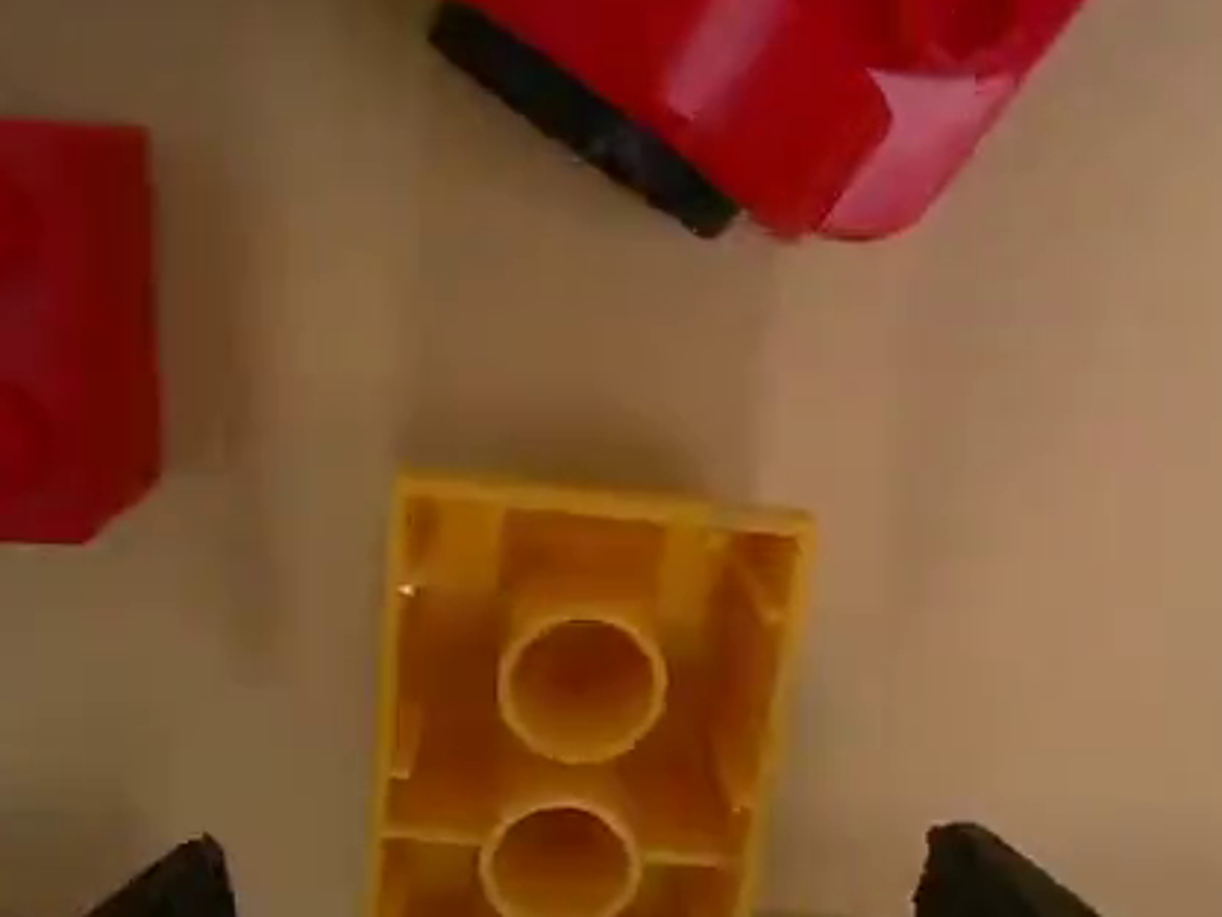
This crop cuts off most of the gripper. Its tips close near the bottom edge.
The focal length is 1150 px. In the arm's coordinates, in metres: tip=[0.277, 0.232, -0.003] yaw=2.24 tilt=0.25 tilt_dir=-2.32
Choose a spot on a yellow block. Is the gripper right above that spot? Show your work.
Yellow block: at (559, 865)
Where the gripper would land: (583, 886)
Offset right in the picture ≈ -0.002 m
Offset up in the picture ≈ 0.000 m
Picture right, in the arm's axes = (cos(yaw), sin(yaw)) = (cos(2.24), sin(2.24)) = (-0.620, 0.784)
Picture up, in the arm's axes = (-sin(yaw), cos(yaw)) = (-0.784, -0.620)
Move = offset right × picture right + offset up × picture up = -0.002 × (-0.620, 0.784) + 0.000 × (-0.784, -0.620) = (0.001, -0.002) m
Target = tip + move = (0.277, 0.232) + (0.001, -0.002) = (0.278, 0.230) m
Length of the move = √(0.001² + (-0.002)²) = 0.002 m
Lined up (within 0.02 m)? 0.002 < 0.02, so yes
